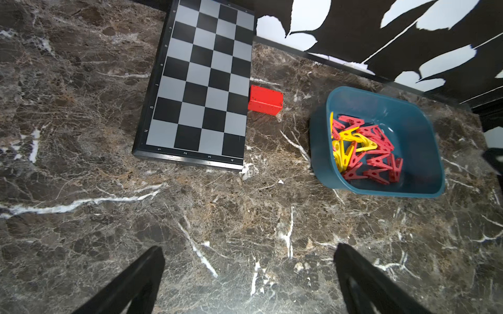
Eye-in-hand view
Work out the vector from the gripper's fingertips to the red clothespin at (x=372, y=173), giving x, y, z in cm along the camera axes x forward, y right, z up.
(25.0, 24.6, 1.1)
